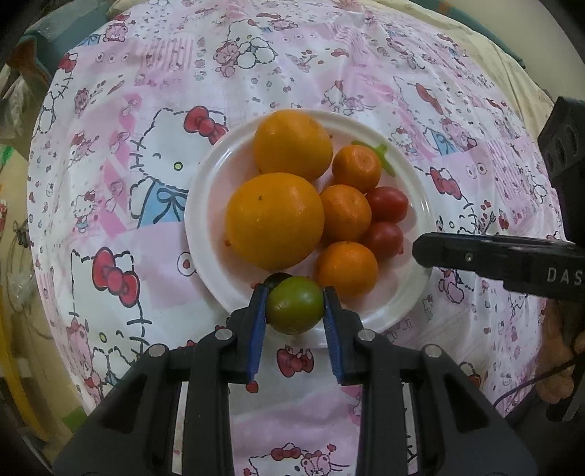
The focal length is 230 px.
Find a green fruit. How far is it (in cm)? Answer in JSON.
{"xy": [294, 309], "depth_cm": 10.4}
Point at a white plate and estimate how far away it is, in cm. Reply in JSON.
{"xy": [212, 205], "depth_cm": 15.6}
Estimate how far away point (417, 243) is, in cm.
12.9
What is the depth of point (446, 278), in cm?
17.2
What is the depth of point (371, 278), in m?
0.138
